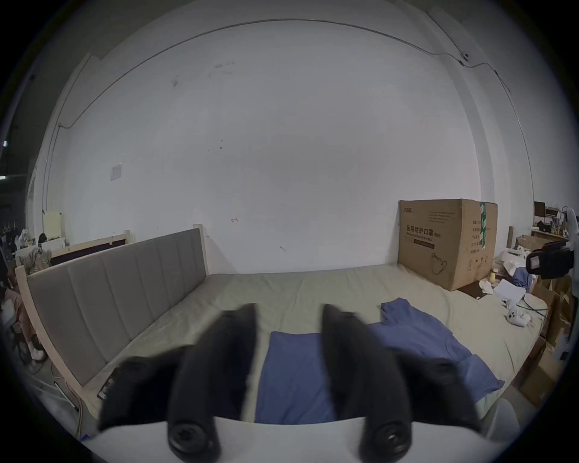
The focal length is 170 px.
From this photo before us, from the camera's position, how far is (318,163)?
111.8 centimetres

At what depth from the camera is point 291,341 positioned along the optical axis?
0.489 m

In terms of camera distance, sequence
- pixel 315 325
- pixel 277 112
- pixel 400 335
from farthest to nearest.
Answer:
pixel 277 112 > pixel 315 325 > pixel 400 335

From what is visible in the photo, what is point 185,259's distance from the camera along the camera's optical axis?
0.886m

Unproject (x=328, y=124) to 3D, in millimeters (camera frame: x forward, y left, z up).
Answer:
(1078, -281, 789)

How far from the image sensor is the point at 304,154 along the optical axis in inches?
43.69

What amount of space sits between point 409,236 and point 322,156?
85.4 centimetres

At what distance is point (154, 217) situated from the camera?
1146 millimetres

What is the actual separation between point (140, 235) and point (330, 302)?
160.9cm

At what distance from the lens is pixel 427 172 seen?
1.120m

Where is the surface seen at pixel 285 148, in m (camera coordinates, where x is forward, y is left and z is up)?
(1.102, 0.028, 0.585)

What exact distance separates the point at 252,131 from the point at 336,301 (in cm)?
120.3

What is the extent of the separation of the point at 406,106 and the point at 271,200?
4.949ft

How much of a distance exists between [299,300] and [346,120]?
49.76 inches

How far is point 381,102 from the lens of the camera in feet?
3.417

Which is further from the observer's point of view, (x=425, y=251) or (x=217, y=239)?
(x=217, y=239)

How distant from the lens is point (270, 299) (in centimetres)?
80.5

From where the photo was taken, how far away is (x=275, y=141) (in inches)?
43.10

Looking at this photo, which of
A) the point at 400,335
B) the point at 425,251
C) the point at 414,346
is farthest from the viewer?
the point at 425,251

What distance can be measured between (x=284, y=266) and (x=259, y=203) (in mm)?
476

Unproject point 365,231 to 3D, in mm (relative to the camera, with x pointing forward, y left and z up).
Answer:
(1185, -555, 6)

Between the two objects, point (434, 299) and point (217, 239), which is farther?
point (217, 239)

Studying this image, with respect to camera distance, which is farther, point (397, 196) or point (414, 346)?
point (397, 196)
